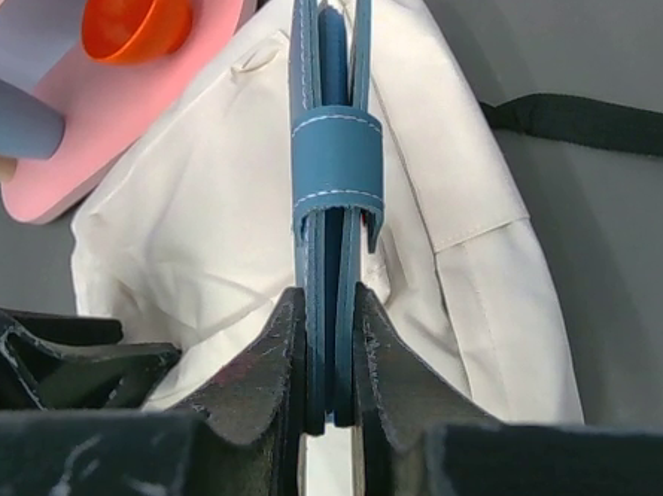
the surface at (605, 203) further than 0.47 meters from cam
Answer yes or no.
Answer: no
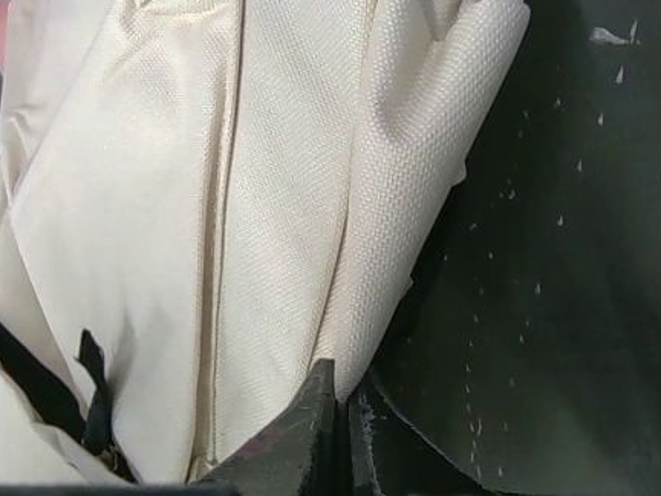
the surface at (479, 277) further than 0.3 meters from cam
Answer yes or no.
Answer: no
